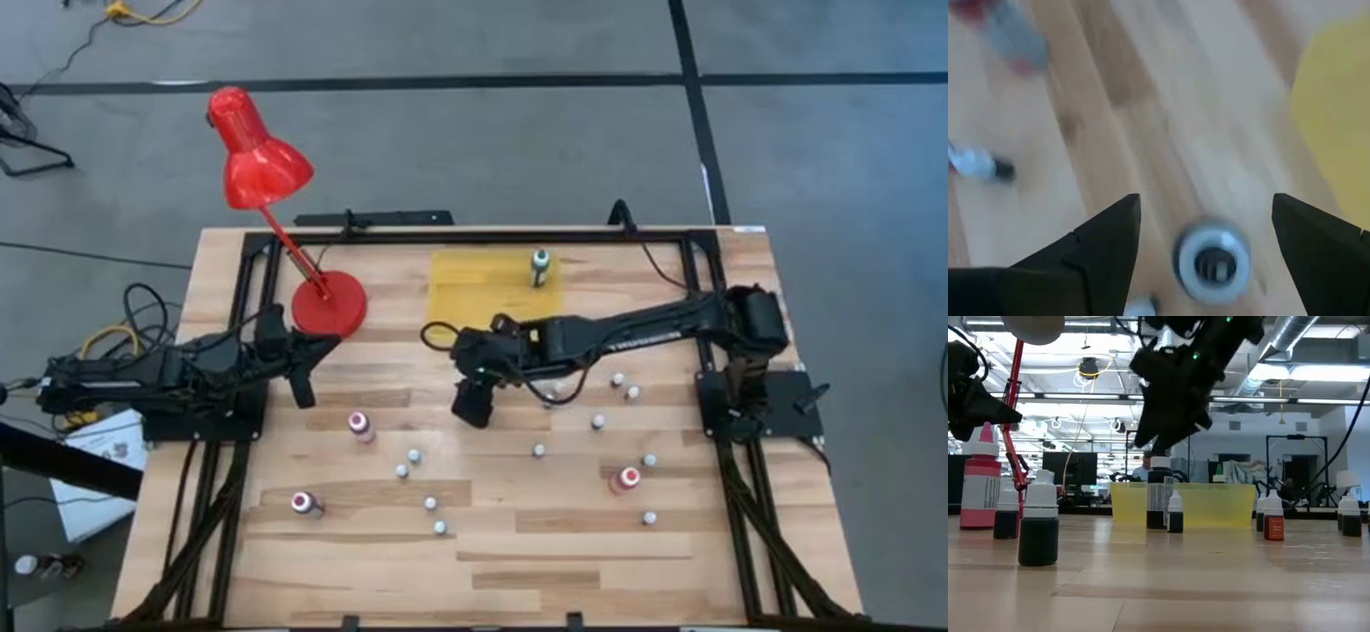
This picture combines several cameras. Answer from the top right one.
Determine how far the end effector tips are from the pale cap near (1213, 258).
2.0 cm
